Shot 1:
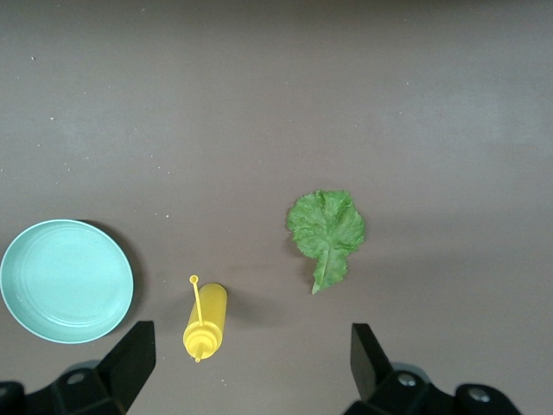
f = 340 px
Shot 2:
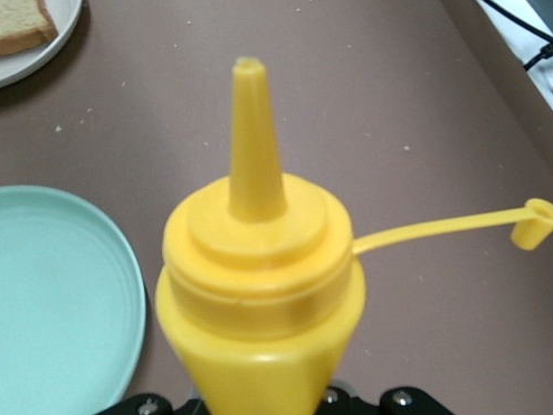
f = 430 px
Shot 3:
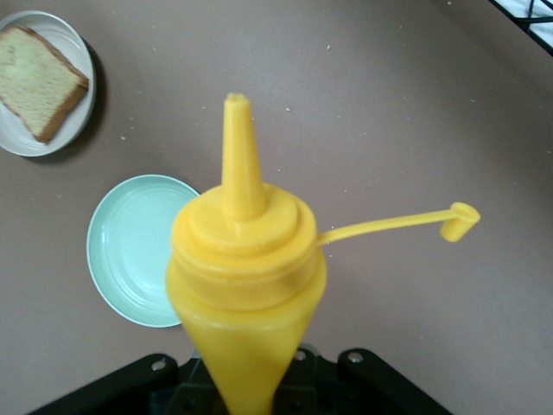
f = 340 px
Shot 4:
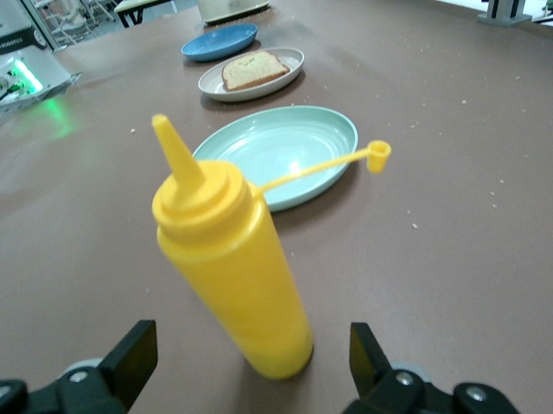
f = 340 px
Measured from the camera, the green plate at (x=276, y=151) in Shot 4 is forty-one centimetres away.
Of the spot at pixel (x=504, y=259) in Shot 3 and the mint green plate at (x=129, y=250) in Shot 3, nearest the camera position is the spot at pixel (x=504, y=259) in Shot 3.
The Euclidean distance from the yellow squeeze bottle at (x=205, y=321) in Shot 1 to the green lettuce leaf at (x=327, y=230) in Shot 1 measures twenty-three centimetres.
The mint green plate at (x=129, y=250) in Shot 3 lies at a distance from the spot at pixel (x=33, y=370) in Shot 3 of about twenty-six centimetres.
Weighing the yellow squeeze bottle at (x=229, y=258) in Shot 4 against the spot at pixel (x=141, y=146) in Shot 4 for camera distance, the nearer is the yellow squeeze bottle at (x=229, y=258) in Shot 4.
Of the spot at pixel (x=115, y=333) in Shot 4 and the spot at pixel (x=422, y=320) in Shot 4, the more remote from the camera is the spot at pixel (x=115, y=333) in Shot 4.
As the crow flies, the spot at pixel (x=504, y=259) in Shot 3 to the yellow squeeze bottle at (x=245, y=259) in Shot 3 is thirty-nine centimetres.
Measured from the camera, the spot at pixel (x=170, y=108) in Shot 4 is sixty-two centimetres away.
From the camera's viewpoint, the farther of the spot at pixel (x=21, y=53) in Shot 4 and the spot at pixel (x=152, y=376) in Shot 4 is the spot at pixel (x=21, y=53) in Shot 4.
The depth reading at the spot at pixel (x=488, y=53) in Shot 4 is fifty centimetres.
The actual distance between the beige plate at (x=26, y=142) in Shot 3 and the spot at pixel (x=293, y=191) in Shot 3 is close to forty centimetres.
